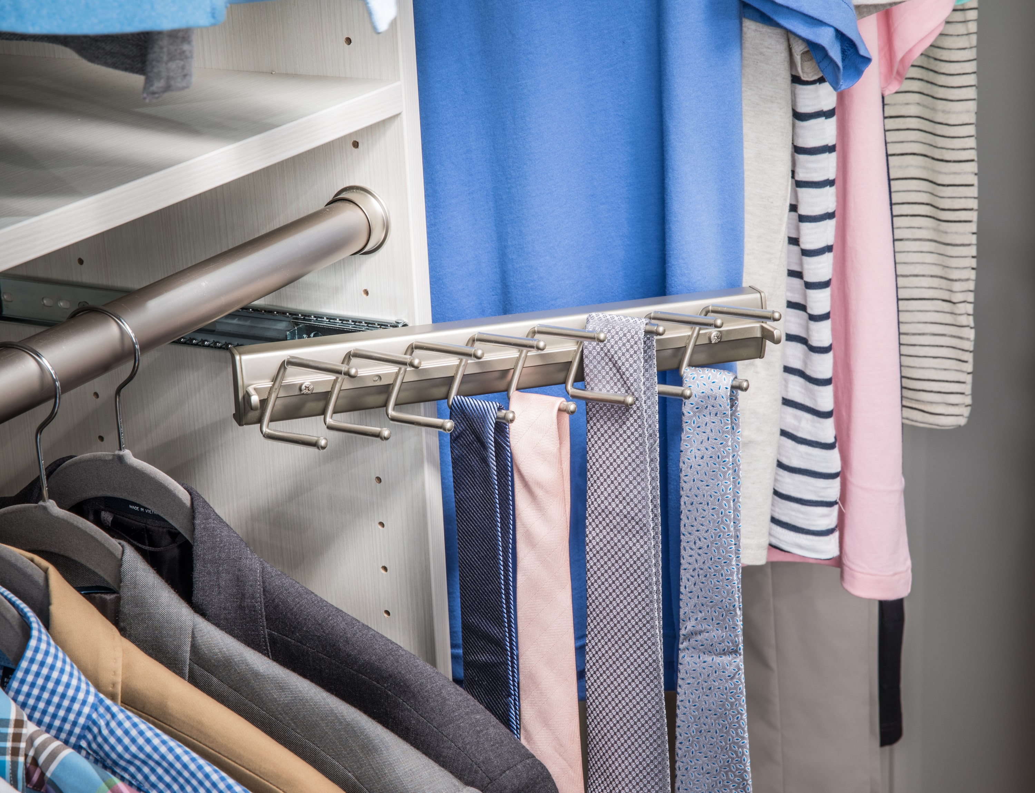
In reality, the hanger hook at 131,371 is 4.8 cm wide.
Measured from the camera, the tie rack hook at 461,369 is 90.4 cm away.
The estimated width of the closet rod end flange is 4.8 cm.
